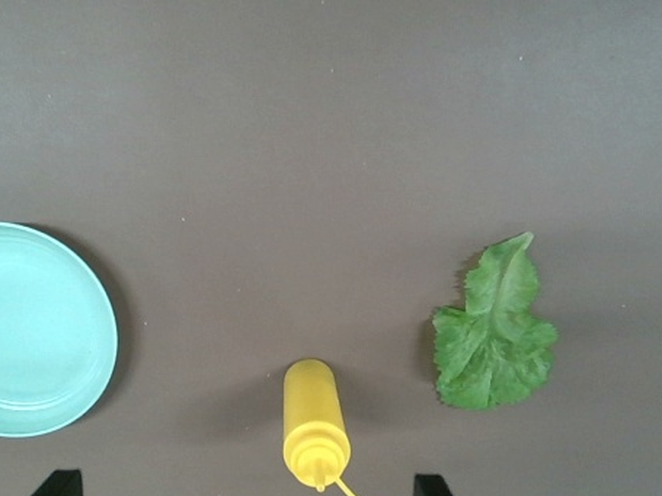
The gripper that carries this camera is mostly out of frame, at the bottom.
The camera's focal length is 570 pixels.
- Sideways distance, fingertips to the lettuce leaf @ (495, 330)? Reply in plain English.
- The off-center distance of the lettuce leaf @ (495, 330) from the gripper centerline is 20.0cm right.
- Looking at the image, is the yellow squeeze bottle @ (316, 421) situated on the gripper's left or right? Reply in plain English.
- Horizontally, the yellow squeeze bottle @ (316, 421) is offset from the gripper to the right.
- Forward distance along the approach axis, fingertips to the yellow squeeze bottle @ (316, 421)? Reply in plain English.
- The yellow squeeze bottle @ (316, 421) lies ahead of the gripper tips, along the gripper axis, by 22.2cm.
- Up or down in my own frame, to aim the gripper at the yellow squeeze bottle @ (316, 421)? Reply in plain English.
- To aim directly at the yellow squeeze bottle @ (316, 421), the end effector must shift, in its own frame, down.
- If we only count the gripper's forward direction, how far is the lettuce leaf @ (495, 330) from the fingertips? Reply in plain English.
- The along-axis distance from the fingertips to the lettuce leaf @ (495, 330) works out to 34.3cm.
